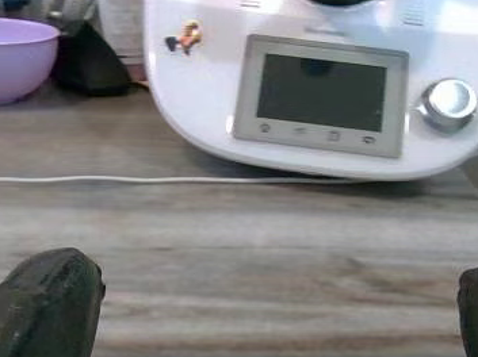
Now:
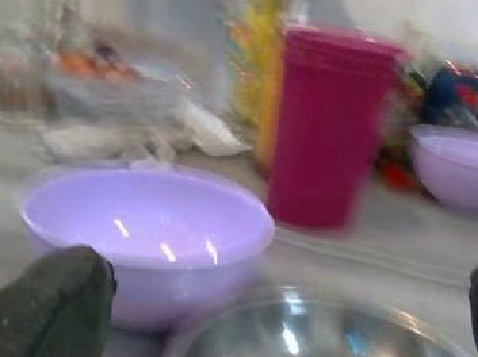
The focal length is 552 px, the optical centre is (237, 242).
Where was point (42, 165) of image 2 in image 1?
out of view
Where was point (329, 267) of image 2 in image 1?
out of view
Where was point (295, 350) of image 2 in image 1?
out of view
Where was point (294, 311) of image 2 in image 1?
out of view
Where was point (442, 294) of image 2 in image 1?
out of view
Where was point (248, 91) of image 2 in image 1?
out of view
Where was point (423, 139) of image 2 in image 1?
out of view
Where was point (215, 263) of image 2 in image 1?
out of view
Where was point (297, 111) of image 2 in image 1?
out of view
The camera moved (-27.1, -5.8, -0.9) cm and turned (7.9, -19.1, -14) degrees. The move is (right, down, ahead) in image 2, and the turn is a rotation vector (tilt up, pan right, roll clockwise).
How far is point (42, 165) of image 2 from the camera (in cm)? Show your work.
In image 1: out of view, so can't triangulate
Depth ≈ 53.3 cm
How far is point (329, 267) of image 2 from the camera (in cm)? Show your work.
In image 1: out of view, so can't triangulate
Depth ≈ 41.9 cm
